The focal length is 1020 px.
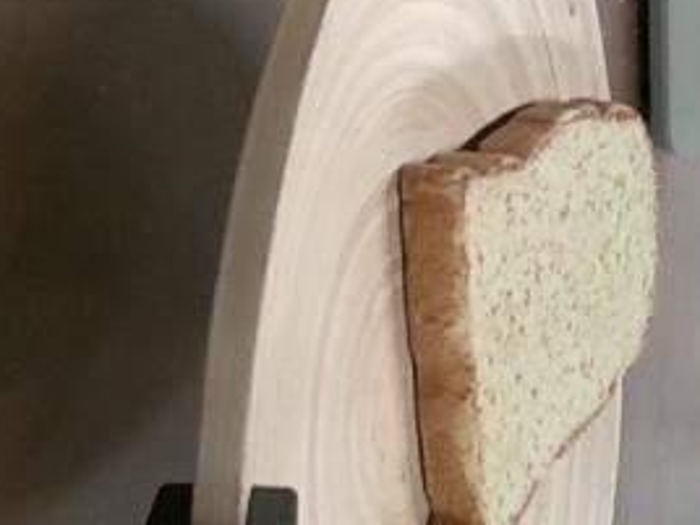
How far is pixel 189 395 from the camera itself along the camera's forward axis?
12.50 inches

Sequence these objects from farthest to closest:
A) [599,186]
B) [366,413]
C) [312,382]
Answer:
[599,186] > [366,413] > [312,382]

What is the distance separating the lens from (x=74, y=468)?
27.5 centimetres

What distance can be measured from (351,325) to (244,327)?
0.102 metres

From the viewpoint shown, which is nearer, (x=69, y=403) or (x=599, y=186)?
(x=69, y=403)

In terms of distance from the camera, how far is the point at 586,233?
1.056 ft

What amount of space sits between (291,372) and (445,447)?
7.7cm

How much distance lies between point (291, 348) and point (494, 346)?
0.081 meters

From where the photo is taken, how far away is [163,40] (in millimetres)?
289

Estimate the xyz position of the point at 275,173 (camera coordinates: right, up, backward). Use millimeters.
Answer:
(-11, 13, -152)

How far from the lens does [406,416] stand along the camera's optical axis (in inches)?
10.89

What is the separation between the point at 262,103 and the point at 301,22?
0.059 feet

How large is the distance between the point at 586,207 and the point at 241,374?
0.199 meters

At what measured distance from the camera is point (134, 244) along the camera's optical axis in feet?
0.943

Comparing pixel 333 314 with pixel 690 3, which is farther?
pixel 690 3

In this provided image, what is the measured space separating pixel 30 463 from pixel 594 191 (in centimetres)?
18.6

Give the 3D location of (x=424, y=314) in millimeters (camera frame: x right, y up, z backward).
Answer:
(19, -13, -269)

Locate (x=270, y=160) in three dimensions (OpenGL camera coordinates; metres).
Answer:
(-0.012, 0.016, -0.153)

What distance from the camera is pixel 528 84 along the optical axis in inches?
12.31

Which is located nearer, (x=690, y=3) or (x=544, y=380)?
(x=544, y=380)

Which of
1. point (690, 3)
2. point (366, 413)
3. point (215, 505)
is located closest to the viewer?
point (215, 505)

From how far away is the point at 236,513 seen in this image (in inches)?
5.61

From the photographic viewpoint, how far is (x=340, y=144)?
0.227 m
